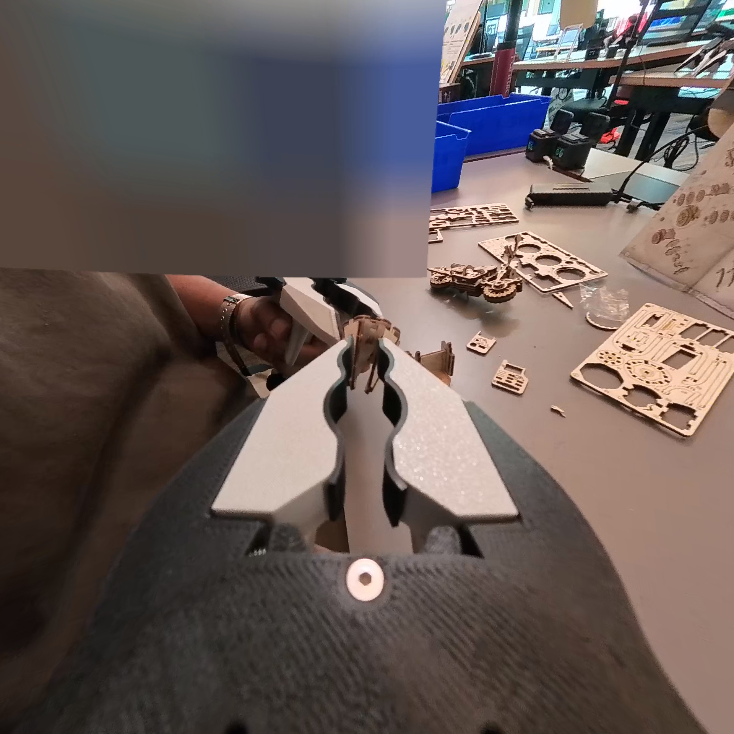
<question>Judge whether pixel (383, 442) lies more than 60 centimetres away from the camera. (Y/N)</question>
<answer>N</answer>
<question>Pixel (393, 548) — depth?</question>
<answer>approximately 20.8 centimetres</answer>
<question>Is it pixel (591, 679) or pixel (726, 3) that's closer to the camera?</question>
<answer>pixel (591, 679)</answer>
